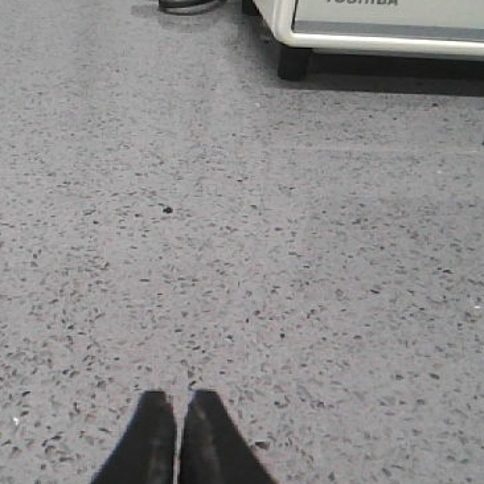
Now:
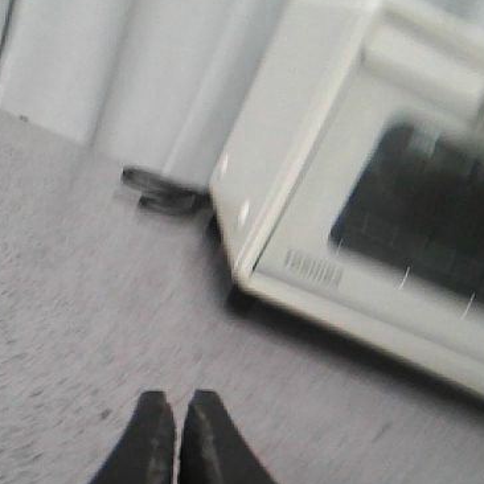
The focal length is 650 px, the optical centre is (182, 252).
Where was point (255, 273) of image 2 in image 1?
[297, 25]
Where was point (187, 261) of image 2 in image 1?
[226, 48]
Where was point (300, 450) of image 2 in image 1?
[394, 189]
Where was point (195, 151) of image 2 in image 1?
out of view
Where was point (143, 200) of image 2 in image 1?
[163, 2]
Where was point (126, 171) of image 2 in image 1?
out of view
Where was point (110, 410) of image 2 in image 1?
[174, 205]
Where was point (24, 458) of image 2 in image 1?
[94, 268]
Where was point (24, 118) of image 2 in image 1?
out of view
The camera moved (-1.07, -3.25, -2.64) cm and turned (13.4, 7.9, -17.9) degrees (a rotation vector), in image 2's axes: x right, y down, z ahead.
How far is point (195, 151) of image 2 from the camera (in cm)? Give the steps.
In image 1: out of view, so can't triangulate
Depth ≈ 65.6 cm
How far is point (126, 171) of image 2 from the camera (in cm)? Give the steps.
In image 1: out of view, so can't triangulate
Depth ≈ 58.6 cm
